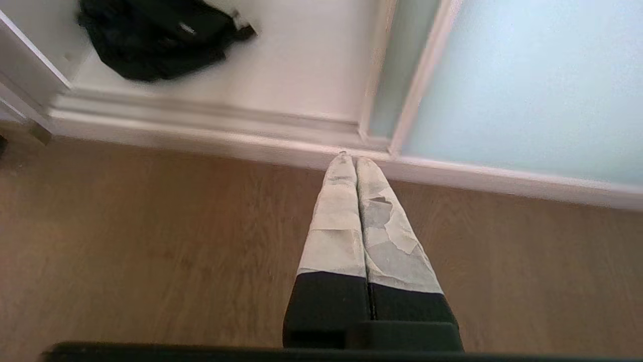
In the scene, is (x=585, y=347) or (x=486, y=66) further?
(x=585, y=347)

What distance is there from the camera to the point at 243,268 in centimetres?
70.5

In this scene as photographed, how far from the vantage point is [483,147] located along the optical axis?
0.66 meters

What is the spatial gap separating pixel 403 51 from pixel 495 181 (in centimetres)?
43.9

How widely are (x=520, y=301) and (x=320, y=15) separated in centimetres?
90.2

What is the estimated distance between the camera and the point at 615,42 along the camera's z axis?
0.42m

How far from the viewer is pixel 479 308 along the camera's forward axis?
0.70 m

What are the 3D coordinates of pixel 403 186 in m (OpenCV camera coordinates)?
(0.200, 0.007, 0.808)

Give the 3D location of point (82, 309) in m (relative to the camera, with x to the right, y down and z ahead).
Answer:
(-0.496, 0.260, 0.652)

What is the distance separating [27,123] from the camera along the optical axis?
766mm

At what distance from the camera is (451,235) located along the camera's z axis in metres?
0.77

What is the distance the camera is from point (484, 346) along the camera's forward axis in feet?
2.17

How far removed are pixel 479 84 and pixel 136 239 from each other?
2.488 ft

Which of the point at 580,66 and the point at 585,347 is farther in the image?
the point at 585,347

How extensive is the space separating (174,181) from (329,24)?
60.5 cm

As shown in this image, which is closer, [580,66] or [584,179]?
[580,66]

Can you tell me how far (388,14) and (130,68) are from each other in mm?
616

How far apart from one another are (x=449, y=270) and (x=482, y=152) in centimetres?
27.5

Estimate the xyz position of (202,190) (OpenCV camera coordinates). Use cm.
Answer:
(-29.4, 1.7, 77.9)

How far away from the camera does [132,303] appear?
663 mm

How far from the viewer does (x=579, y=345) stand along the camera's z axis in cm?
68.8
